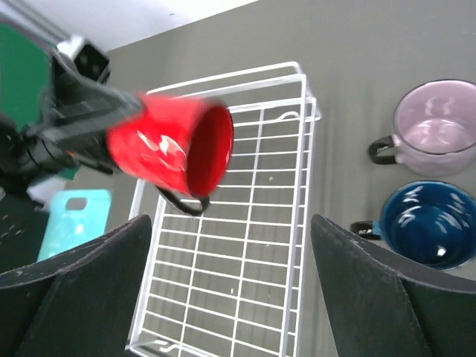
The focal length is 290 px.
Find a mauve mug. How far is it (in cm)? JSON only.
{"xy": [433, 139], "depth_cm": 37.7}
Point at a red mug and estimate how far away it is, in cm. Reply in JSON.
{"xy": [175, 145], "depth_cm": 22.4}
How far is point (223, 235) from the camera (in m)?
0.49
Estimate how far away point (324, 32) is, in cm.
51.2
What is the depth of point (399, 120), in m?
0.34
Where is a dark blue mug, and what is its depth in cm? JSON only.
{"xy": [427, 223], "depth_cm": 34.7}
